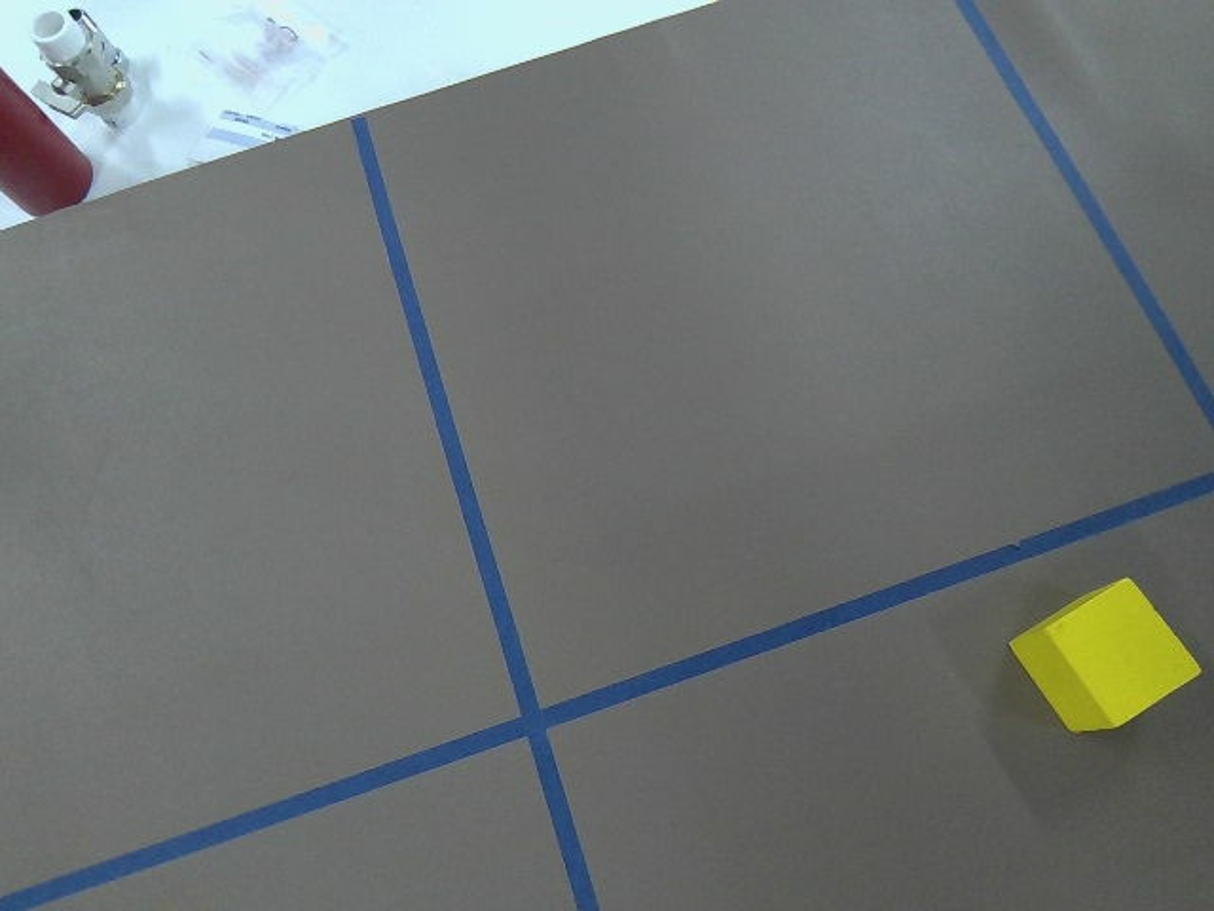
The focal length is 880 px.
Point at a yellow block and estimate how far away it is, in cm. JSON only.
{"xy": [1108, 653], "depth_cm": 39.8}
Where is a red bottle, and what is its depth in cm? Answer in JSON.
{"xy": [33, 152], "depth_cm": 60.1}
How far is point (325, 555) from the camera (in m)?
0.485
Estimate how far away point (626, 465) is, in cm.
49.1
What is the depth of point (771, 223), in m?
0.533
